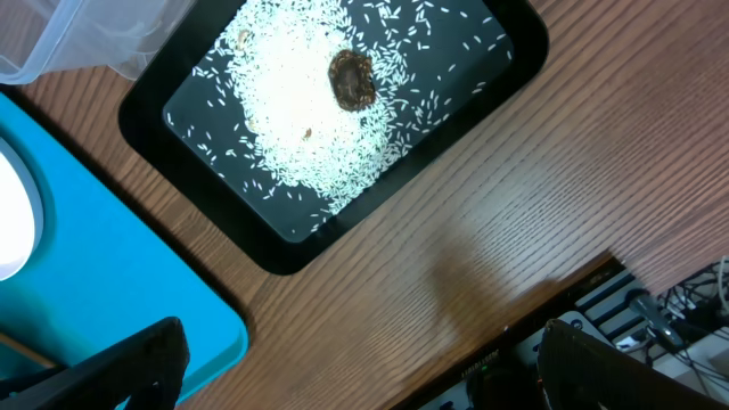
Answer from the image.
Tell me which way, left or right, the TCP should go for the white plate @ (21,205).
For the white plate @ (21,205), it's left.
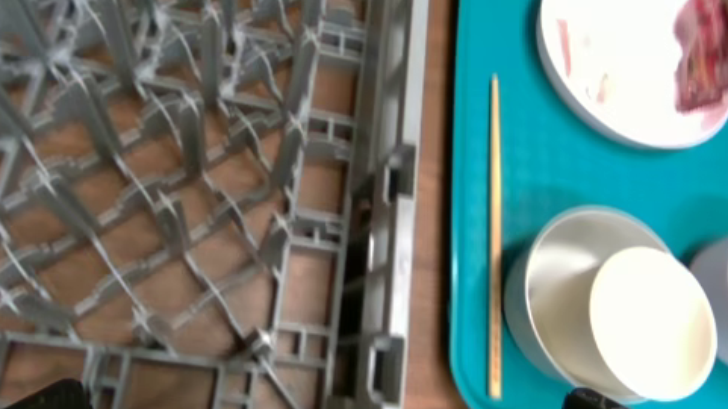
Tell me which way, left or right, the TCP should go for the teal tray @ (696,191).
For the teal tray @ (696,191), it's right.
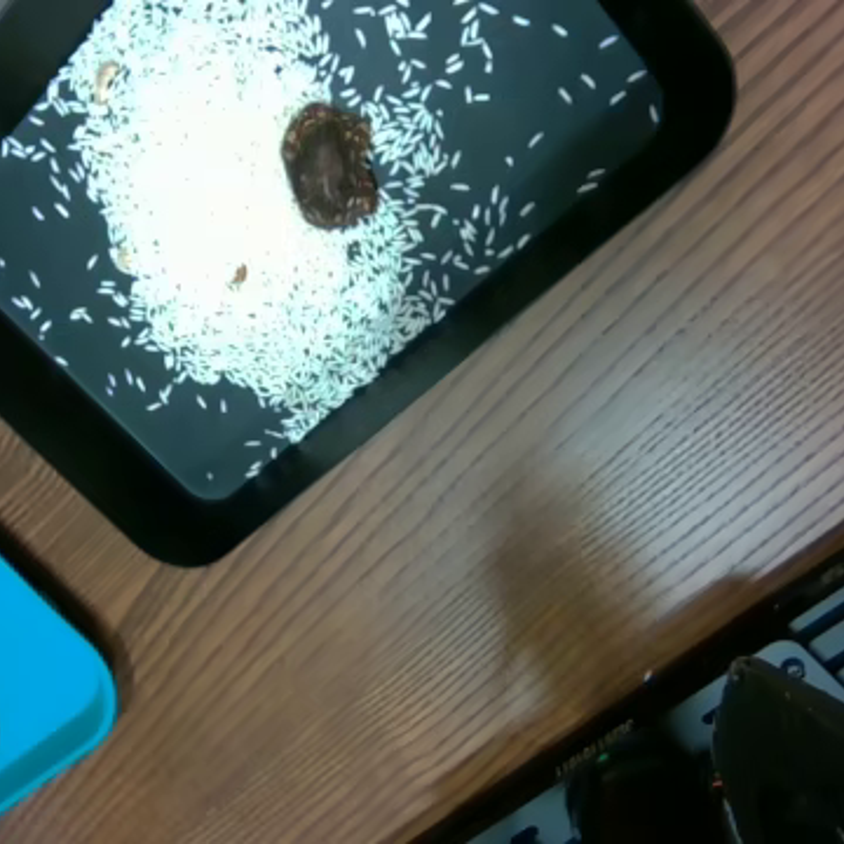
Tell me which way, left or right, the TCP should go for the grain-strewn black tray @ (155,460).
For the grain-strewn black tray @ (155,460), it's left.
